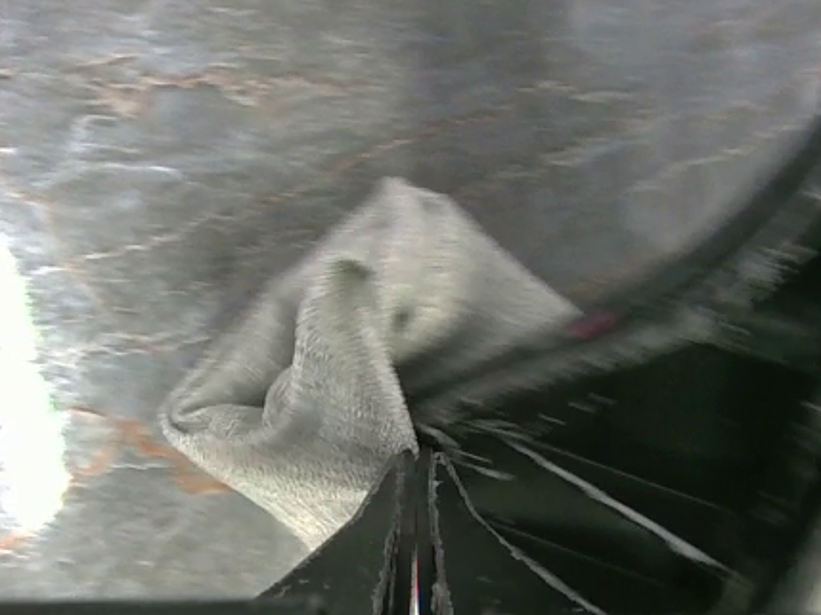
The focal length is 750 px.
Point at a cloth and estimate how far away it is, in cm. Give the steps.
Location: (339, 368)
Edges: (223, 480), (488, 238)
Apparent size = sqrt((488 - 223)^2 + (480 - 238)^2) = 359 px
Actual size: about 7.8 cm
Distance = focal length * actual size / apparent size = 750 * 7.8 / 359 = 16.3 cm
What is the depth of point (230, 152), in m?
0.154
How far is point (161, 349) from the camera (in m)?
0.161
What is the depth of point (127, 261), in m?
0.154
